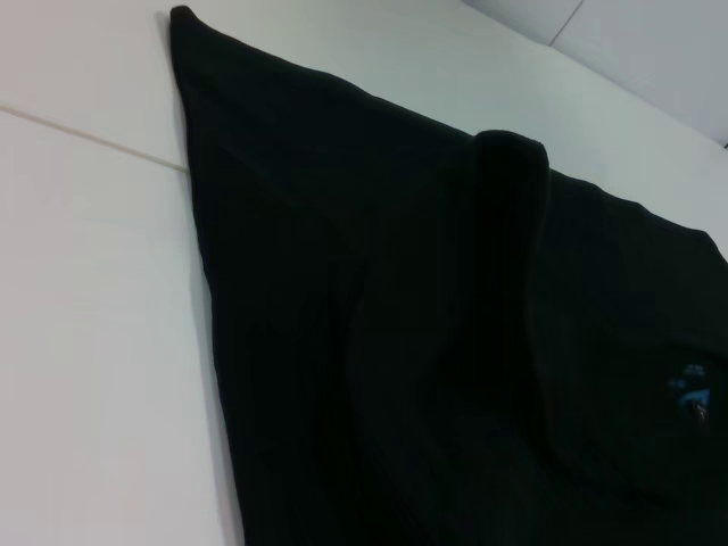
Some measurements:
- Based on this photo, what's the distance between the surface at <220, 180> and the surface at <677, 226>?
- 46 centimetres
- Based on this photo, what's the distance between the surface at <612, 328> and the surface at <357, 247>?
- 19 centimetres
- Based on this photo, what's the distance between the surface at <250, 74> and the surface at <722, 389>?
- 34 centimetres
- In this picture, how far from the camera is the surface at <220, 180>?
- 31 centimetres
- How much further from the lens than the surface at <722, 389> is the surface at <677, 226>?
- 19 centimetres
